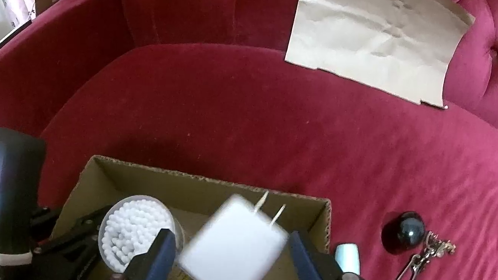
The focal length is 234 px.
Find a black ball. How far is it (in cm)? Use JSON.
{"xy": [404, 231], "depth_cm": 16.4}
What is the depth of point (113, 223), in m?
0.137
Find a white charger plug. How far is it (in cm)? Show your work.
Pixel: (235, 256)
Edge pixels: (205, 223), (265, 276)
Span in the image = sqrt((265 - 205)**2 + (276 - 223)**2) = 80 px
Actual span ~ 3.8 cm
Distance = focal length * actual span / span in the image = 234 * 3.8 / 80 = 11.1 cm
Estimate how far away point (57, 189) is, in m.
0.249
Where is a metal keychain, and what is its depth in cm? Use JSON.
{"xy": [425, 256], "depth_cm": 17.1}
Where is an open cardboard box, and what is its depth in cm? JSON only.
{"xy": [322, 224], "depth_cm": 15.4}
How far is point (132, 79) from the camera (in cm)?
36.3
